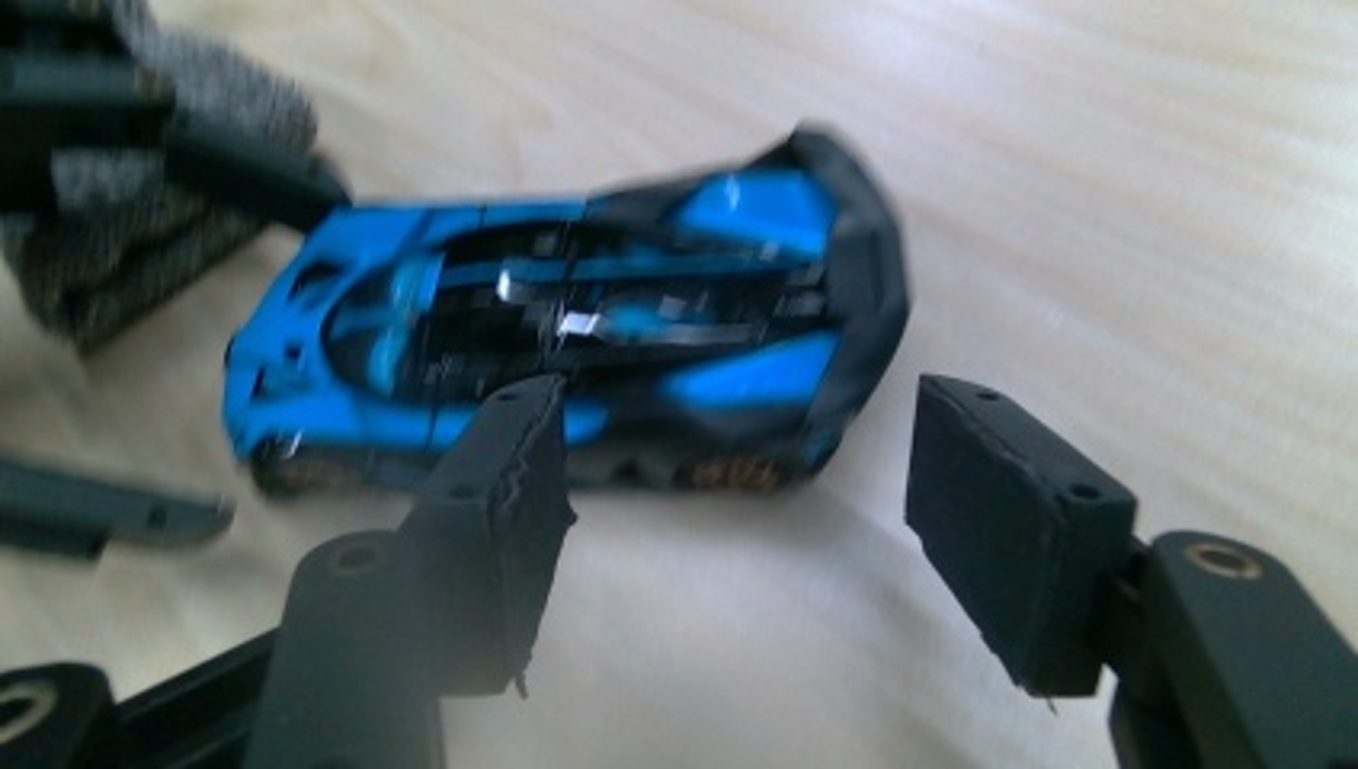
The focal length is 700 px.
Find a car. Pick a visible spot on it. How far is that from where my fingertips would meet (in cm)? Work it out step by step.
Where the fingertips would meet: at (732, 424), depth ~ 11.2 cm
Car: at (562, 341), depth ~ 13.5 cm
Ahead = object depth - fingertip depth = 13.5 - 11.2 = 2.3 cm
Right of the fingertips ~ -3.1 cm
Down from the fingertips ~ -1.5 cm
Distance = sqrt(ahead**2 + right**2 + down**2) = sqrt(2.3**2 + (-3.1)**2 + (-1.5)**2) = 4.1 cm
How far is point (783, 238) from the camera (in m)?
0.135
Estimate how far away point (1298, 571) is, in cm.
11.9
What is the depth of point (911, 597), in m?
0.127
